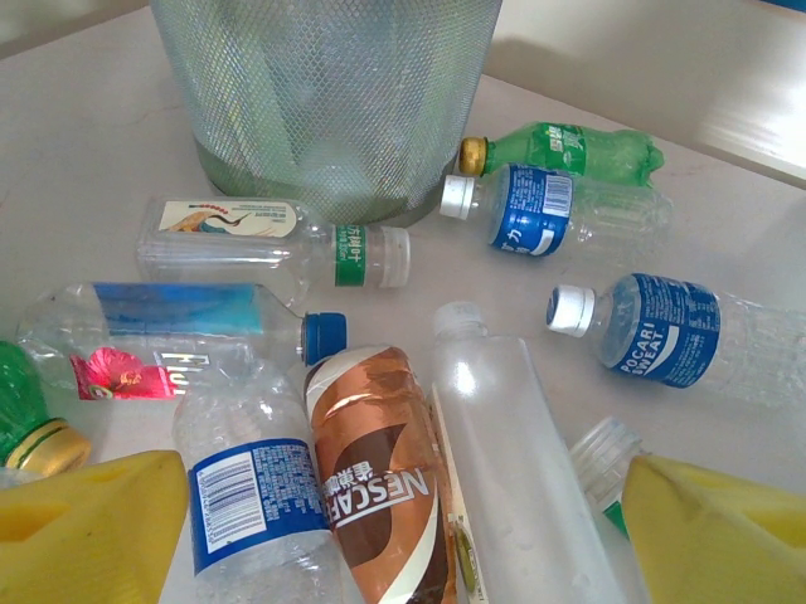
If the soda bottle located at (625, 156) tows the brown Nescafe bottle located at (384, 485) behind it, which way is the pair heading in the image, left or right? Format: JSON
Answer:
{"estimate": "right"}
To wedge a folded napkin into the gap between the soda bottle located at (625, 156) and the brown Nescafe bottle located at (384, 485), which side of the soda bottle located at (625, 156) should it go against, from the camera's view: left or right? Format: JSON
Answer:
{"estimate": "left"}
Should the photographer's focus distance for the brown Nescafe bottle located at (384, 485) be set farther or nearer compared with that for the blue-labelled bottle located at (530, 210)? Format: JSON
Answer:
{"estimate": "nearer"}
With focus locked on the soda bottle located at (625, 156), does the brown Nescafe bottle located at (384, 485) sit behind the focus or in front of the focus? Format: JSON
Answer:
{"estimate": "in front of the focus"}
